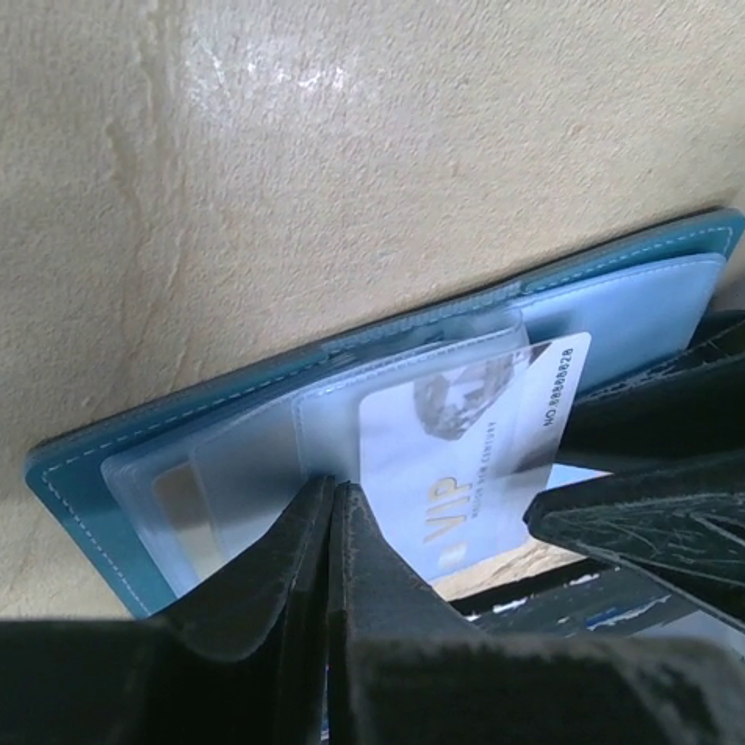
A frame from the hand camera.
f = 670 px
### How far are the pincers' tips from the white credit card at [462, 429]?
Around 3.2 cm to the white credit card at [462, 429].

